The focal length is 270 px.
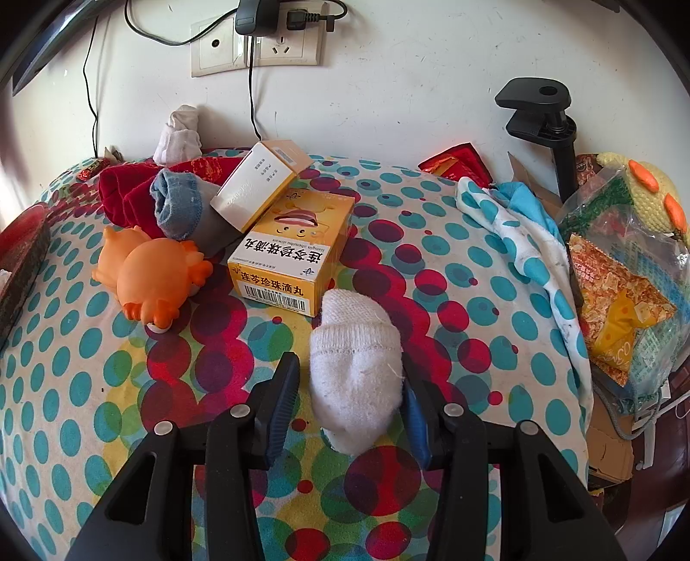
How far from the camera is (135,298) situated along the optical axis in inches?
3.64

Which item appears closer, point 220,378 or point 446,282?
point 220,378

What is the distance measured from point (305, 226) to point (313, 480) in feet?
0.406

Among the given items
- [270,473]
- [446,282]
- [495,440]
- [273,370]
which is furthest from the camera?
[446,282]

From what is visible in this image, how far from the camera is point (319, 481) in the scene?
0.274 feet

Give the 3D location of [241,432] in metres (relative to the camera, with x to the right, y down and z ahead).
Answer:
(-0.032, 0.043, 0.064)

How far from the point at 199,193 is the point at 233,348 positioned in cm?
8.8

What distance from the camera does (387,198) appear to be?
8.79 inches

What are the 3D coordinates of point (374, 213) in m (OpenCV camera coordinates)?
(0.020, -0.059, 0.204)

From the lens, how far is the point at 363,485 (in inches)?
3.28

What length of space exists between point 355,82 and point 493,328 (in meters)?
0.320

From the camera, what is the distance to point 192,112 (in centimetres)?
23.1

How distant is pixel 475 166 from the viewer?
258 mm

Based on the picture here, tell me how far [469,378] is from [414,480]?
0.059 meters

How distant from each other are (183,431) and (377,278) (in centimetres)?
13.0

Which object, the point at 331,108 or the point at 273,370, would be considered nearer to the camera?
the point at 273,370

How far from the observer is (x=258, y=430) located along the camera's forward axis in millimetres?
66

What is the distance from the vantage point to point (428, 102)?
0.847ft

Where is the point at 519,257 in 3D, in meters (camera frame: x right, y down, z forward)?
(0.124, -0.021, 0.161)

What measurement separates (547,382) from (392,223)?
15.8cm

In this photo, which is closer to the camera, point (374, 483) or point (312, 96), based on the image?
point (374, 483)

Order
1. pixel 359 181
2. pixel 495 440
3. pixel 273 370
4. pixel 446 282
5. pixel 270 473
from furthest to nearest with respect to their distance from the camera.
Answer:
pixel 359 181 > pixel 446 282 > pixel 273 370 > pixel 270 473 > pixel 495 440

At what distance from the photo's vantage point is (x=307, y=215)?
145mm
